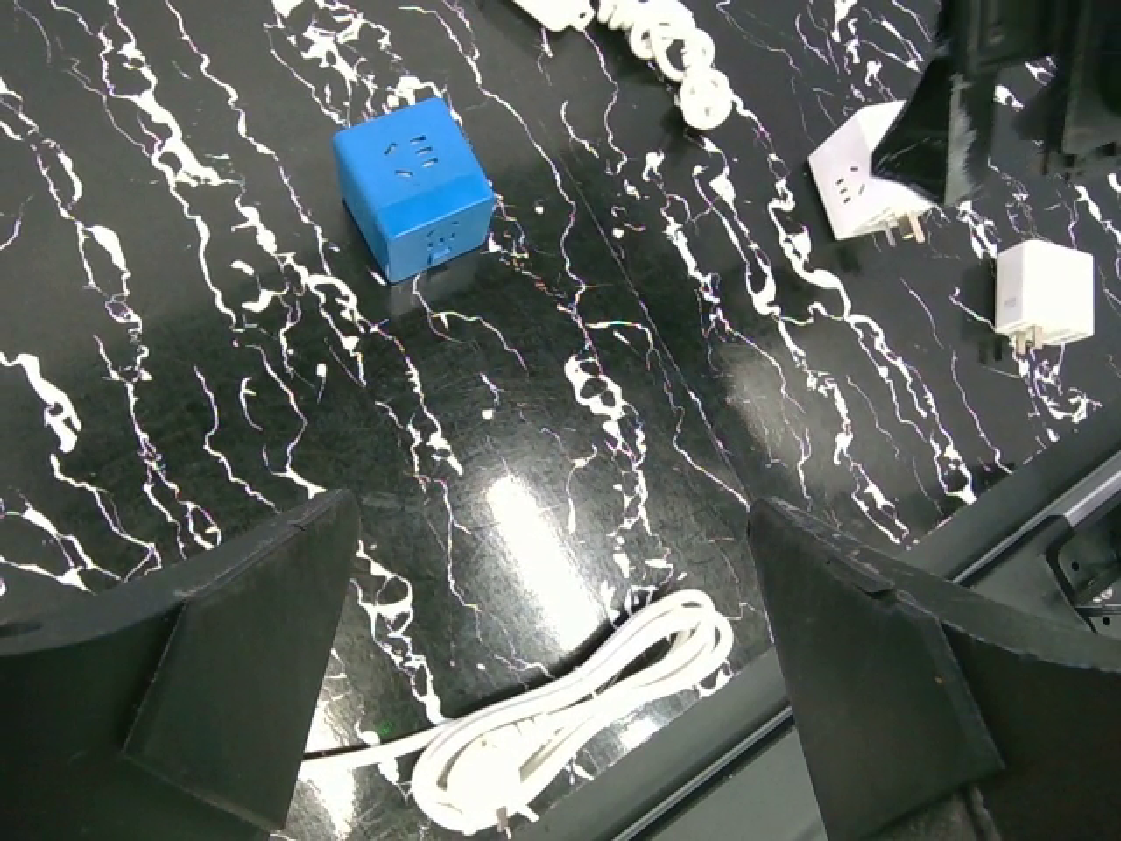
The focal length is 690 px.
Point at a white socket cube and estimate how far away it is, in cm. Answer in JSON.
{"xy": [1044, 279], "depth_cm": 44.2}
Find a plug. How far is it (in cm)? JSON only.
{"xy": [862, 202], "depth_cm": 41.2}
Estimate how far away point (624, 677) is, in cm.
35.7
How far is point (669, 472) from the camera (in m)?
0.39
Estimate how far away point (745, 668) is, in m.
0.39
